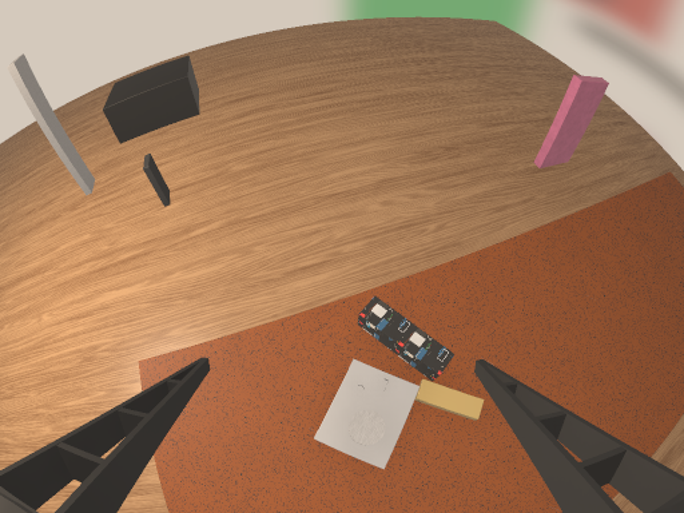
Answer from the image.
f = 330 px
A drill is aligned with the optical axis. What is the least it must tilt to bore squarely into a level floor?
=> 33 deg.
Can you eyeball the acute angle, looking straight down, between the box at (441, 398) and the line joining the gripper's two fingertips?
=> 23 deg.
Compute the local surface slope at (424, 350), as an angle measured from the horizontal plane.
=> 1 deg.
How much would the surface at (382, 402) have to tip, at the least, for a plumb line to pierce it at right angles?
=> 0 deg.
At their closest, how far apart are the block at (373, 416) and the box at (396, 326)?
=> 3.3 centimeters.
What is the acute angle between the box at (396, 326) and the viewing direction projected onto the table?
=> 49 deg.
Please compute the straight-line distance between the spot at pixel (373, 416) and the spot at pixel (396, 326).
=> 14.5 centimeters.
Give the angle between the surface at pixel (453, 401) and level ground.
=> 1 deg.
